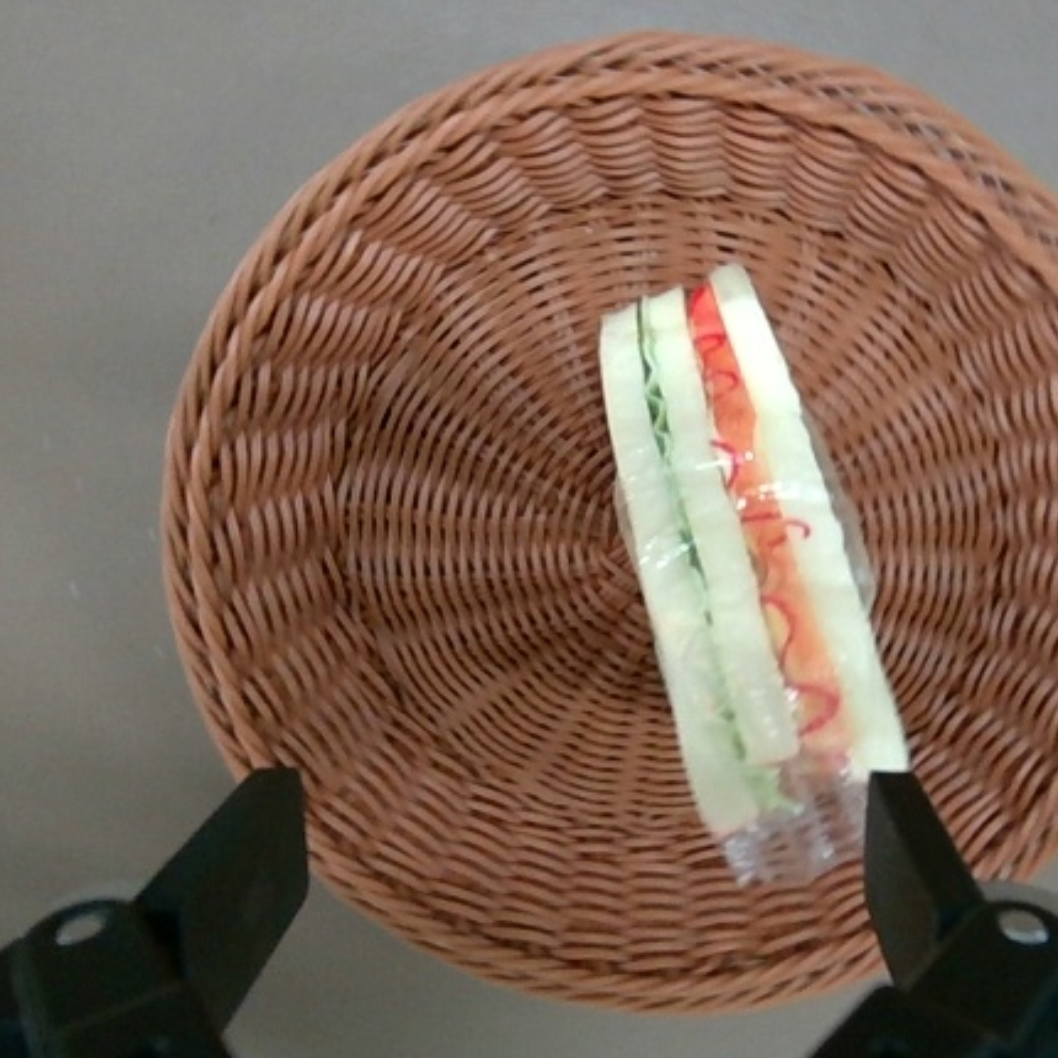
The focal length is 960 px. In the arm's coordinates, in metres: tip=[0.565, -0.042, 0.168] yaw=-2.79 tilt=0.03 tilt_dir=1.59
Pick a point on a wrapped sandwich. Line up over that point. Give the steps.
Wrapped sandwich: pixel (739, 540)
Where the gripper would land: (627, 556)
Gap right in the image ≈ 0.030 m
Gap up in the image ≈ 0.025 m
Image right, in the arm's axes = (cos(yaw), sin(yaw)) = (cos(-2.79), sin(-2.79)) = (-0.939, -0.344)
Image up, in the arm's axes = (-sin(yaw), cos(yaw)) = (0.344, -0.939)
Move = gap right · image right + gap up · image up = 0.030 · (-0.939, -0.344) + 0.025 · (0.344, -0.939) = (-0.020, -0.034) m
Target = tip + move = (0.565, -0.042) + (-0.020, -0.034) = (0.545, -0.076) m
Distance to move = √((-0.020)² + (-0.034)²) = 0.039 m
Lined up before moving (within 0.02 m)? 0.039 ≥ 0.02, so no
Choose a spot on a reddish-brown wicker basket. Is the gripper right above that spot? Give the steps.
Reddish-brown wicker basket: pixel (360, 446)
Where the gripper would land: (627, 556)
Gap right in the image ≈ -0.086 m
Gap up in the image ≈ 0.036 m
Image right, in the arm's axes = (cos(yaw), sin(yaw)) = (cos(-2.79), sin(-2.79)) = (-0.939, -0.344)
Image up, in the arm's axes = (-sin(yaw), cos(yaw)) = (0.344, -0.939)
Move = gap right · image right + gap up · image up = -0.086 · (-0.939, -0.344) + 0.036 · (0.344, -0.939) = (0.093, -0.004) m
Target = tip + move = (0.565, -0.042) + (0.093, -0.004) = (0.658, -0.046) m
Distance to move = √(0.093² + (-0.004)²) = 0.093 m
Lined up (within 0.02 m)? 0.093 ≥ 0.02, so no
